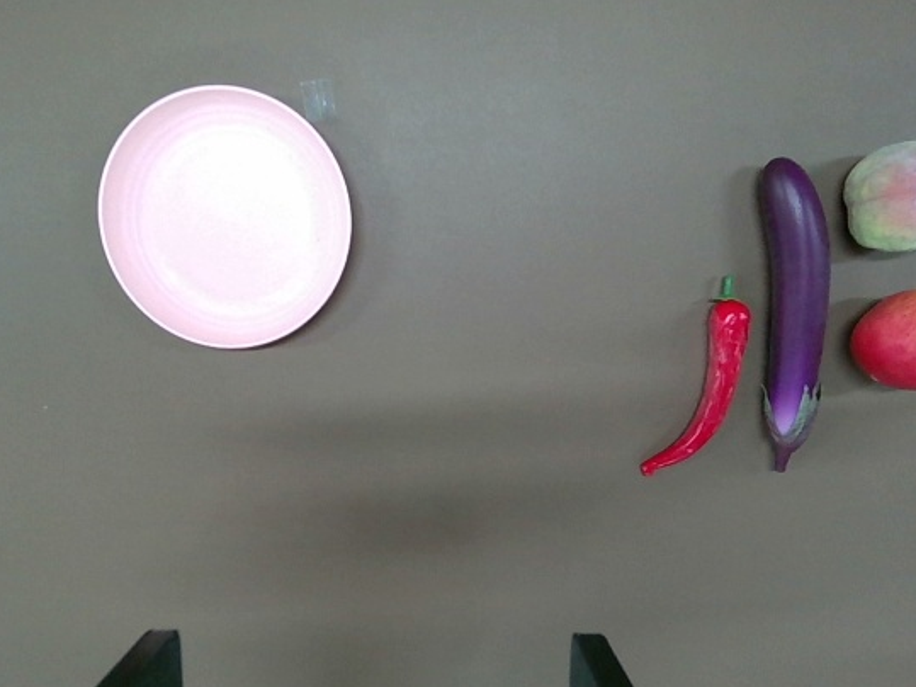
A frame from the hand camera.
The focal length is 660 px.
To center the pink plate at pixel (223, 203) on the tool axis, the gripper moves 0.15 metres left and 0.19 metres up.
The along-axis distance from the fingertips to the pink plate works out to 0.38 metres.
